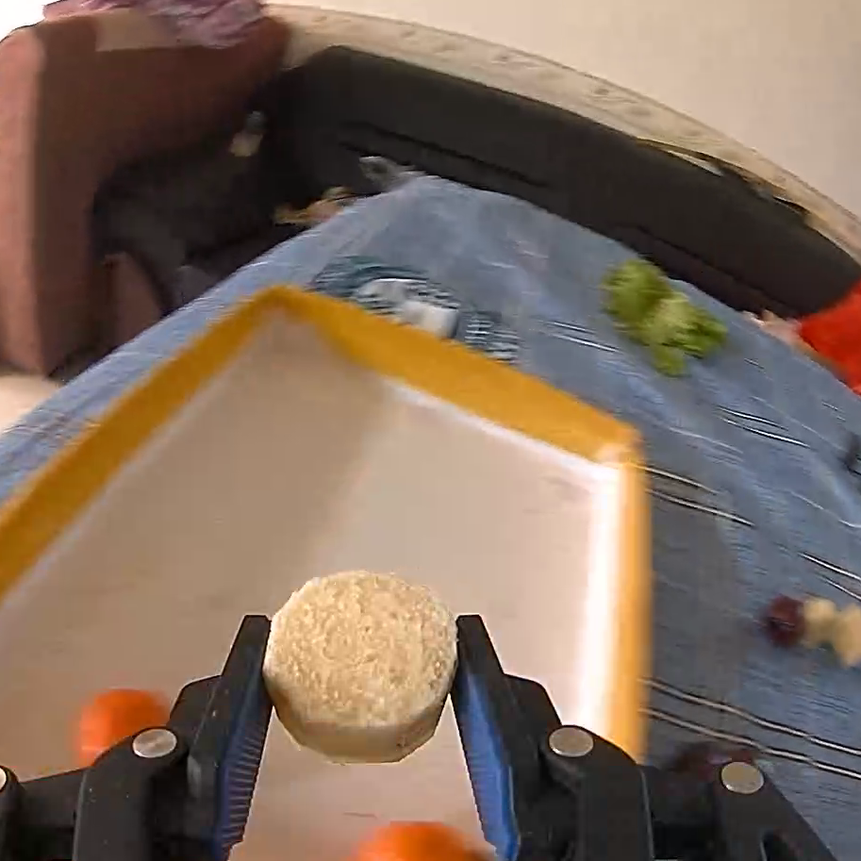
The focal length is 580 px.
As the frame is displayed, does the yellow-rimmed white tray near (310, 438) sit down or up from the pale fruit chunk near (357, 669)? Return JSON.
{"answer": "up"}
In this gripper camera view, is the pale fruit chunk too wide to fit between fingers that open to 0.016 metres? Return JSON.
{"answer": true}
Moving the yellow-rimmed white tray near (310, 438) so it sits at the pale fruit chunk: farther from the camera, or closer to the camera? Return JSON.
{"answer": "closer"}
